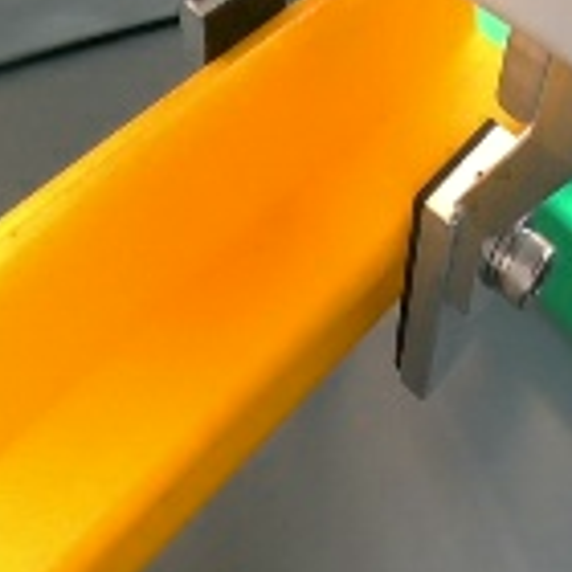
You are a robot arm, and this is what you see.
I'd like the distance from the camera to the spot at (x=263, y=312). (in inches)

5.3

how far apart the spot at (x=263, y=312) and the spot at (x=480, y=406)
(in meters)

0.232

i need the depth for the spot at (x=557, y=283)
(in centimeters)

35.7

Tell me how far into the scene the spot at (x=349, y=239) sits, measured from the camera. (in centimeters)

14.5

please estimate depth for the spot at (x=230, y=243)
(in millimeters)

142

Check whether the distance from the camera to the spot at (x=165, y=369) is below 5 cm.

No.

